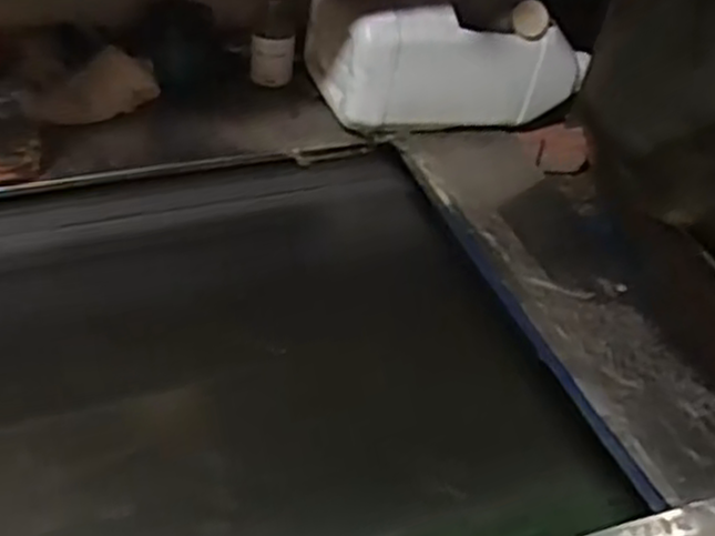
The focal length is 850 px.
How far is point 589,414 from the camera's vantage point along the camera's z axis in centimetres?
67.5

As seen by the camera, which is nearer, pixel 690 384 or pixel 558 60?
pixel 690 384

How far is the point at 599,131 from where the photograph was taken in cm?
93.1

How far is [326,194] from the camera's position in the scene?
85.2 centimetres

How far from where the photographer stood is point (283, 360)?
0.72 m

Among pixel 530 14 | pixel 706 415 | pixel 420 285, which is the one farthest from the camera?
pixel 530 14

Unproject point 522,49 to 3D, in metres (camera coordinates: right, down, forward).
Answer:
(0.167, -0.221, 0.883)

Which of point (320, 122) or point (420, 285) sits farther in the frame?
point (320, 122)

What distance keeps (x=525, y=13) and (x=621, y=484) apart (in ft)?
1.57

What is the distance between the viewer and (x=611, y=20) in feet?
2.87

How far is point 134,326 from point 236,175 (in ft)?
0.68

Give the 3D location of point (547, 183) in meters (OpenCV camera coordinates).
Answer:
(0.210, -0.093, 0.965)

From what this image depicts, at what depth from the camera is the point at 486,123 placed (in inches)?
37.71

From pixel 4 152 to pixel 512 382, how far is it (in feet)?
1.66

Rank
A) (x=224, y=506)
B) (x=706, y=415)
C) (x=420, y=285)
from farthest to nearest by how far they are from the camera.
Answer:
1. (x=420, y=285)
2. (x=706, y=415)
3. (x=224, y=506)

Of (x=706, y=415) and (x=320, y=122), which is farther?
(x=320, y=122)

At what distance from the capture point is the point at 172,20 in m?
0.93

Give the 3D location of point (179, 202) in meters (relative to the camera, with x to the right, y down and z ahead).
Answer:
(-0.166, -0.061, 0.782)

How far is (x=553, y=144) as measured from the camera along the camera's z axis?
0.97 meters

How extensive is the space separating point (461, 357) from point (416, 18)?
339 mm

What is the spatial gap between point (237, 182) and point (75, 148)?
0.18 metres

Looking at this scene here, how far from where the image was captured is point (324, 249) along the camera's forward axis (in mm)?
813

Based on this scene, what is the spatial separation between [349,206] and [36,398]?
1.137 ft
